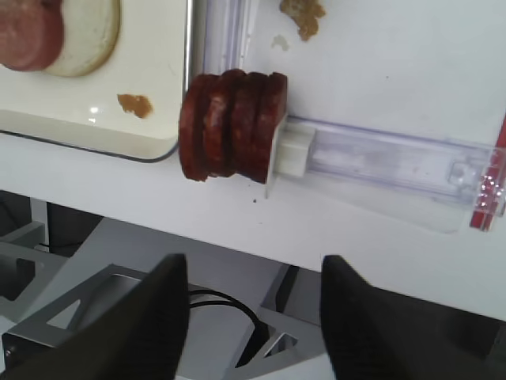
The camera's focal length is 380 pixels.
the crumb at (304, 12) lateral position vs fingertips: Right: 2.9 cm
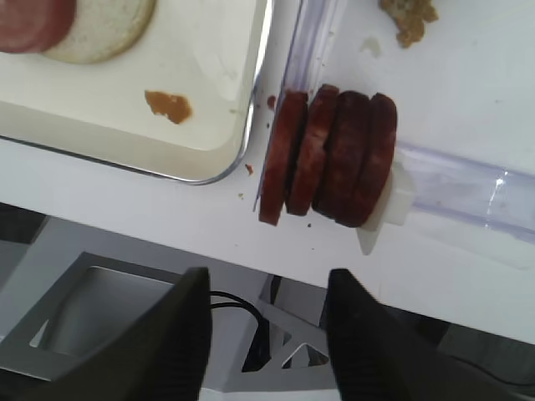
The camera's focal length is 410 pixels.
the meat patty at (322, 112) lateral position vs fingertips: Right: 2.1 cm
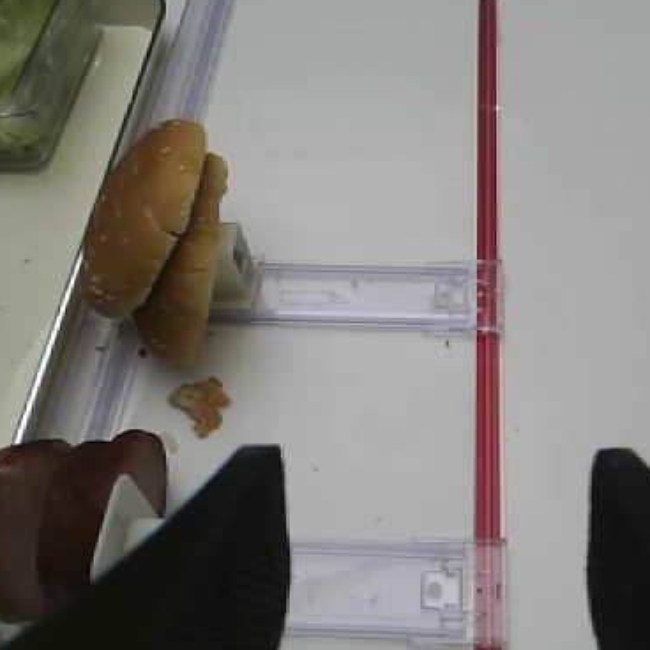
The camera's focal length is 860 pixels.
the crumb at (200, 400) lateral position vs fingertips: Left: 10.1 cm
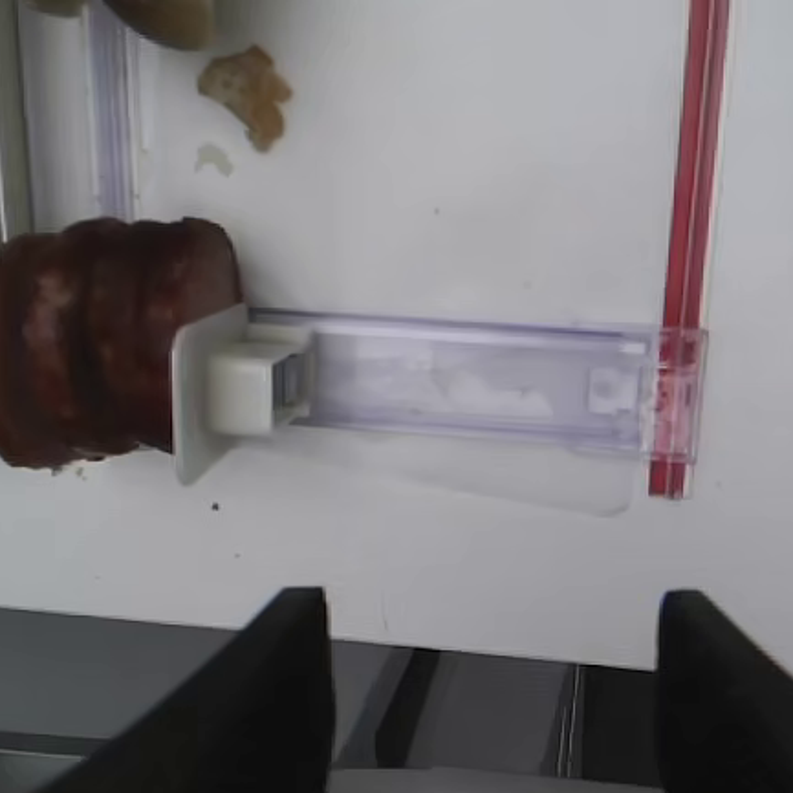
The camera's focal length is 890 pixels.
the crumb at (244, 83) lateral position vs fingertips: Left: 6.8 cm
